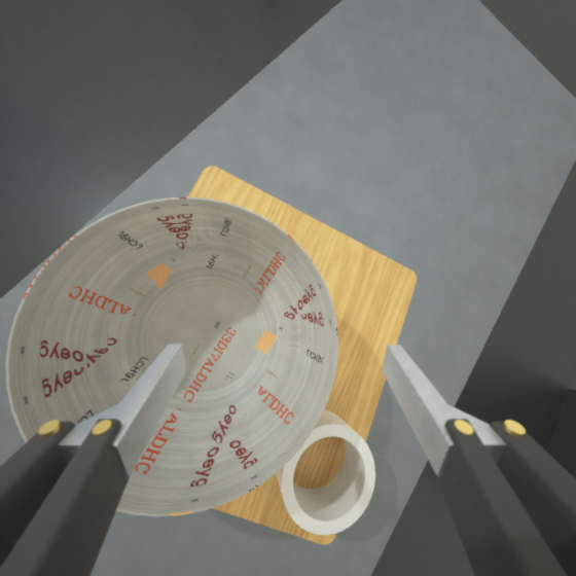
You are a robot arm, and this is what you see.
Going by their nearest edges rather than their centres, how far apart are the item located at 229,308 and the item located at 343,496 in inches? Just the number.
1.2
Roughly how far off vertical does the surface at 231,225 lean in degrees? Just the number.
19
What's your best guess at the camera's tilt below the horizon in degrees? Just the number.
75
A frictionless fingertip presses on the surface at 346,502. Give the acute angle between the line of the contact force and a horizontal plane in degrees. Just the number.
0
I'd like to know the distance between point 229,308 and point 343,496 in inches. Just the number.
9.4
